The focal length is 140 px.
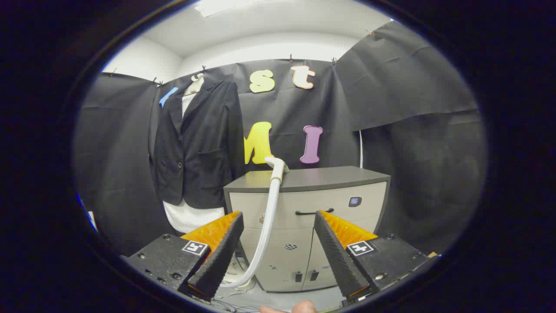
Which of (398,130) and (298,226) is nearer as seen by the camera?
(298,226)

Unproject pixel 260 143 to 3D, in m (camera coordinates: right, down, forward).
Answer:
(-0.142, -0.115, 0.931)

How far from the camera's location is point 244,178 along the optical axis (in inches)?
20.28

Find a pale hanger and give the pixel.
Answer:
[196,82]

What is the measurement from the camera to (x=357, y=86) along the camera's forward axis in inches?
28.78

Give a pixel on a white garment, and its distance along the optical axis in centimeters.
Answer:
(189, 215), 42.2 centimeters

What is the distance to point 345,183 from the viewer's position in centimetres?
36.6

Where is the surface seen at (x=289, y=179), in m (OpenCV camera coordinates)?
(0.025, 0.078, 0.460)

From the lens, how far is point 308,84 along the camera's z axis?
91.1cm

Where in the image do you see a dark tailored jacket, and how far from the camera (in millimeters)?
[195,143], 453 millimeters

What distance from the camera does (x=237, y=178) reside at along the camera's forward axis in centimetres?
52.9

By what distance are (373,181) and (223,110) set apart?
597 millimetres

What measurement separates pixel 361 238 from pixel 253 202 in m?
0.34

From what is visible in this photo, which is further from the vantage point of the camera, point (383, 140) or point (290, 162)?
point (290, 162)

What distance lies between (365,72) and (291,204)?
962mm

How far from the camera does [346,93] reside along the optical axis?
87.0 centimetres

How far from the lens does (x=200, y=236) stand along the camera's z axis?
7.8cm

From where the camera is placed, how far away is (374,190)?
36.9cm

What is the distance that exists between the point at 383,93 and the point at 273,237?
0.94 metres

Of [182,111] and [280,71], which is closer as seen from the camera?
[182,111]
